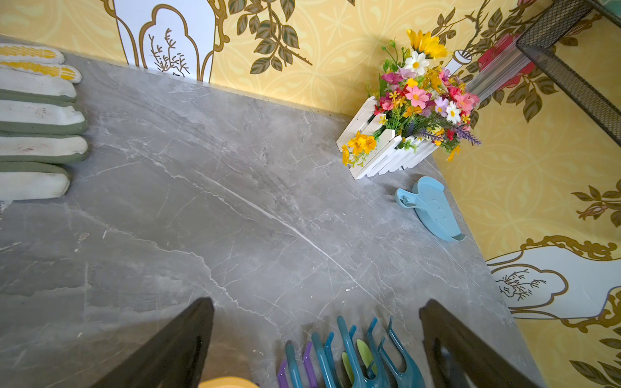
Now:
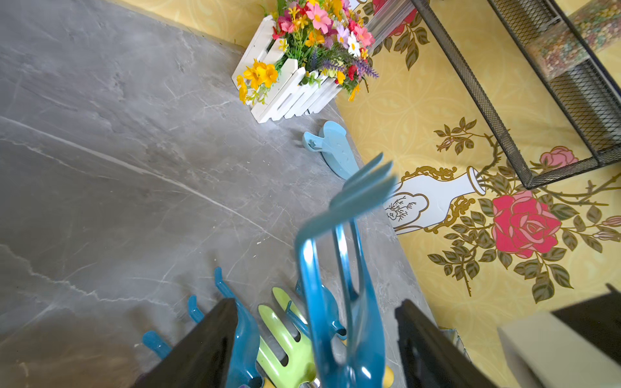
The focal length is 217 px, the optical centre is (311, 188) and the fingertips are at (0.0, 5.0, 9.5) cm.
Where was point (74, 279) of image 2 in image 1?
[228, 288]
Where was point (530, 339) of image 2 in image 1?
out of view
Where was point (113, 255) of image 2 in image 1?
[249, 276]
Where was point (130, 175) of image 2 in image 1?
[264, 219]
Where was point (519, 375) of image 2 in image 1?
out of view
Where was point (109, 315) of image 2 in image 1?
[242, 321]
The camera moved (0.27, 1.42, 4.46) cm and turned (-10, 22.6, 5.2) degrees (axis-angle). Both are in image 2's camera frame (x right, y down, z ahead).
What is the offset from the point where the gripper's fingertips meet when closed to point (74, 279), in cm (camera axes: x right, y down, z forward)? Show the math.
Match in image 1: (228, 288)
Lens distortion: small
Corrected for the turn = (228, 288) rotated by (10, -22.6, -5.2) degrees = (128, 277)
Disparity in x = 128 - 74 = 54 px
Pixels from centre = 128 - 311 = -183 px
Depth = (focal length * move right - pixels from centre * move ahead) / disparity = (217 * 0.27 - (-183) * 4.46) / 54 = (58.59 - (-816.18)) / 54 = 874.77 / 54 = 16.2 cm
Right of the camera ~ -17.8 cm
Down from the camera ~ 6.5 cm
From the fingertips = (right, down, depth) - fingertips = (-17.8, 6.5, 16.2) - (0.0, 5.0, 9.5) = (-17.8, 1.5, 6.7) cm
Between the fingers? no
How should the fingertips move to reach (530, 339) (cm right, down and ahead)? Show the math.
Match in image 1: out of view, so can't triangulate
Estimated depth ~ 8.1 cm
Right of the camera ~ 8.2 cm
Down from the camera ~ 5.4 cm
From the fingertips = (right, down, depth) - fingertips = (8.2, 5.4, 8.1) - (0.0, 5.0, 9.5) = (8.2, 0.4, -1.4) cm
Between the fingers? no
